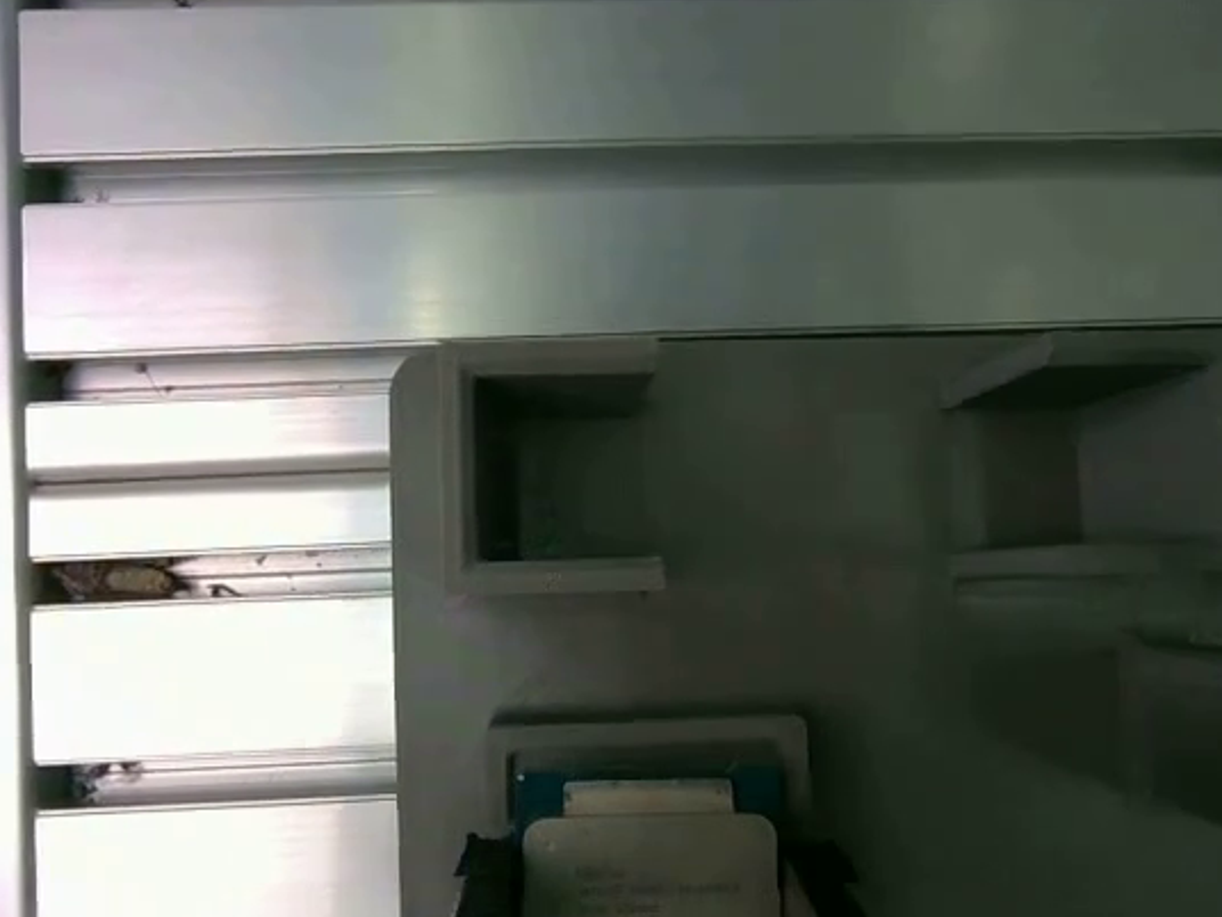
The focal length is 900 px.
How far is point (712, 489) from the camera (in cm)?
17.5
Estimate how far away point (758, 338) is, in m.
0.18
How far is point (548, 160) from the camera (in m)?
0.18
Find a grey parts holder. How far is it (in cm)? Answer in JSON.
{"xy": [1102, 443], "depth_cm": 16.8}
